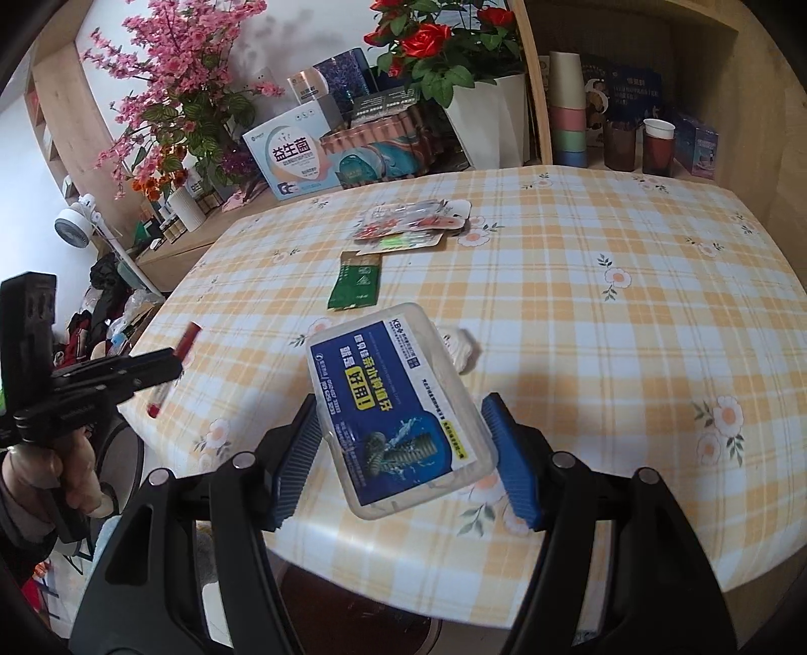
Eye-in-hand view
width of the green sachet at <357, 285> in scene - 0.049 metres.
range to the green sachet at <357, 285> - 0.348 metres.
